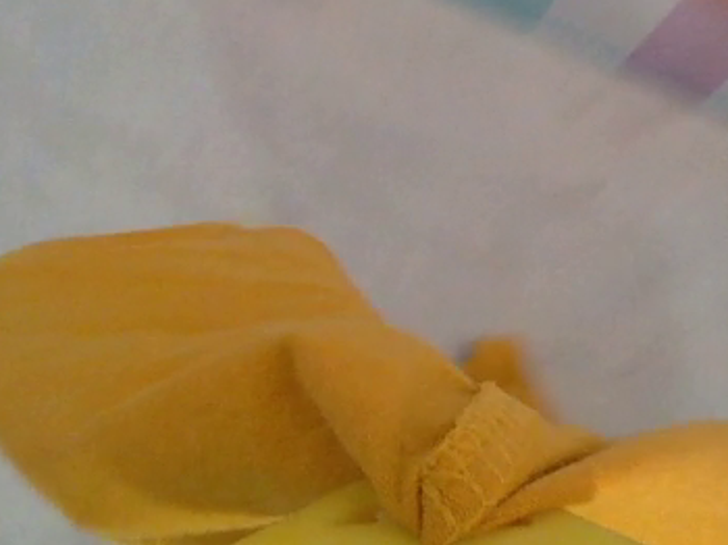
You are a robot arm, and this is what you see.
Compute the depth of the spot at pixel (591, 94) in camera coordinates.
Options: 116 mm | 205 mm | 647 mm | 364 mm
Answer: 647 mm
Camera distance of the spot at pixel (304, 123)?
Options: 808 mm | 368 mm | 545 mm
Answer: 545 mm
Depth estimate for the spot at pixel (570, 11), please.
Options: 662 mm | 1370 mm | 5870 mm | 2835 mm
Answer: 662 mm
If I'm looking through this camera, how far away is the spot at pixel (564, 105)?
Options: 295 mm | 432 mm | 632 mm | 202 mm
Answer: 632 mm
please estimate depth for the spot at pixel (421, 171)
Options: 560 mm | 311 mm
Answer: 560 mm
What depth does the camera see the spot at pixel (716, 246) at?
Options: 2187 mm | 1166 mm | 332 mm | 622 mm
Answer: 622 mm
